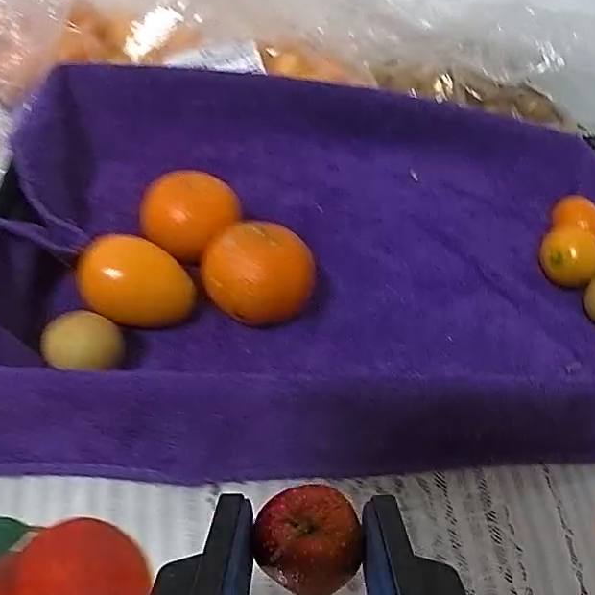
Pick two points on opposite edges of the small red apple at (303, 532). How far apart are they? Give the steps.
Physical span ~ 2.4 cm
Edges: (283, 490), (334, 593)
Span in pixels = sqrt((334 - 283)**2 + (593 - 490)**2) = 115 px
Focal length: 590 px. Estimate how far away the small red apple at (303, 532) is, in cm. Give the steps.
Distance from the camera = focal length * physical span / span in pixels = 590 * 2.4 / 115 = 12.3 cm
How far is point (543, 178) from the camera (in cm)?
34.1
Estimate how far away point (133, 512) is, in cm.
17.3
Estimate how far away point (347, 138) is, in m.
0.315
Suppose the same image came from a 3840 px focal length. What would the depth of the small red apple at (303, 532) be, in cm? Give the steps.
Distance from the camera = focal length * physical span / span in pixels = 3840 * 2.4 / 115 = 80.1 cm
